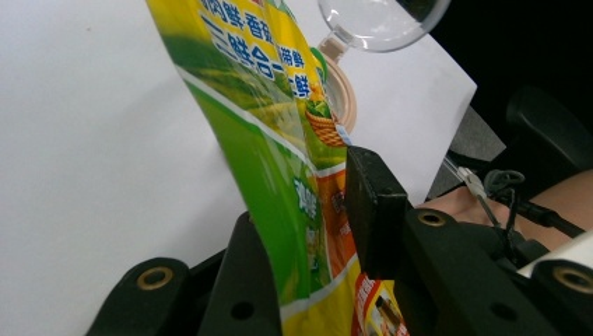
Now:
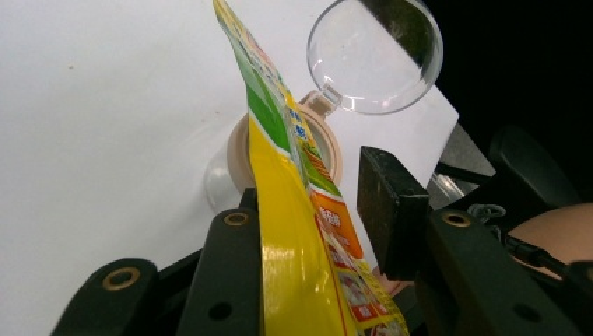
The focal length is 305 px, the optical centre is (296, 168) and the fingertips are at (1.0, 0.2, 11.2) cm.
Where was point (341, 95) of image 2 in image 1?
[351, 35]
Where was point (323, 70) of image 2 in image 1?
[333, 6]
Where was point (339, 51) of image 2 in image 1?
out of view
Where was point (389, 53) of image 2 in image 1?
out of view
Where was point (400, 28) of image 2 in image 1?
out of view
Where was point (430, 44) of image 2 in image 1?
out of view
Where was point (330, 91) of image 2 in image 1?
[341, 32]
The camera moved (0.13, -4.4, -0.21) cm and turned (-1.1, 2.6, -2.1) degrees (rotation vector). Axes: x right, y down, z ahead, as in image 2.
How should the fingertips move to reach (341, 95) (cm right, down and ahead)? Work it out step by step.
Same point in image 1: (351, 35)
Lens distortion: small
Without the rotation = (351, 35) rotated by (1.1, -2.6, 2.1) degrees = (342, 31)
Parallax in y = 31 − 95 = -64 px
Pixels from centre = 31 − 168 = -137 px
Depth = (focal length × move down − pixels from centre × move ahead) ÷ parallax = (305 × (-4.4) − (-137) × (-0.21)) ÷ (-64) = (-1342 − 28.77) ÷ (-64) = -1370.77 ÷ (-64) = 21.4 cm
Right of the camera = (x − centre x) × depth ÷ focal length = (341 − 296) × 21.4 ÷ 305 = 3.2 cm
Down from the camera = (y − centre y) × depth ÷ focal length = (95 − 168) × 21.4 ÷ 305 = -5.1 cm
From the fingertips = (right, down, depth) − fingertips = (3.2, -5.1, 21.4) − (1.0, 0.2, 11.2) = (2.2, -5.3, 10.2) cm
Is that point where the fingertips would close? no
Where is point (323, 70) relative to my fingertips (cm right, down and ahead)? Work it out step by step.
Same point in image 1: (333, 6)
Lens distortion: small
Without the rotation = (333, 6) rotated by (1.1, -2.6, 2.1) degrees = (325, 0)
Parallax in y = 0 − 70 = -70 px
Pixels from centre = 0 − 168 = -168 px
Depth = (focal length × move down − pixels from centre × move ahead) ÷ parallax = (305 × (-4.4) − (-168) × (-0.21)) ÷ (-70) = (-1342 − 35.28) ÷ (-70) = -1377.28 ÷ (-70) = 19.7 cm
Right of the camera = (x − centre x) × depth ÷ focal length = (323 − 296) × 19.7 ÷ 305 = 1.7 cm
Down from the camera = (y − centre y) × depth ÷ focal length = (70 − 168) × 19.7 ÷ 305 = -6.3 cm
From the fingertips = (right, down, depth) − fingertips = (1.7, -6.3, 19.7) − (1.0, 0.2, 11.2) = (0.7, -6.5, 8.5) cm
Is that point where the fingertips would close? no
